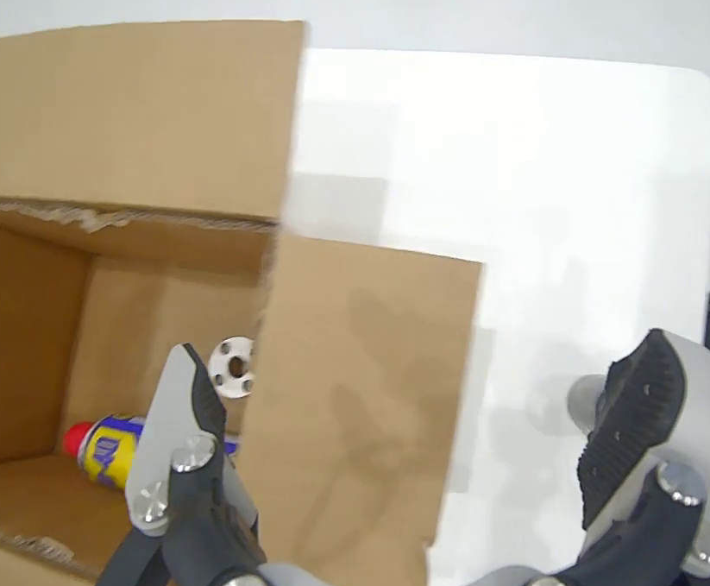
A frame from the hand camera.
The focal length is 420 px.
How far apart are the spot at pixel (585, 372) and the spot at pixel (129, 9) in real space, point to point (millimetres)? Roughly 1828mm
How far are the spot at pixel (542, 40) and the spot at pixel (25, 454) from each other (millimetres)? Roughly 1332mm
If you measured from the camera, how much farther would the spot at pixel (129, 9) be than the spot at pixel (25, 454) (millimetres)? Roughly 1070mm
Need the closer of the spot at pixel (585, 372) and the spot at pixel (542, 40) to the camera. The spot at pixel (585, 372)
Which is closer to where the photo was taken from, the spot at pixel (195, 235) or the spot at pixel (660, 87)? The spot at pixel (195, 235)
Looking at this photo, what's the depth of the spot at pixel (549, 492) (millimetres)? Roughly 325mm
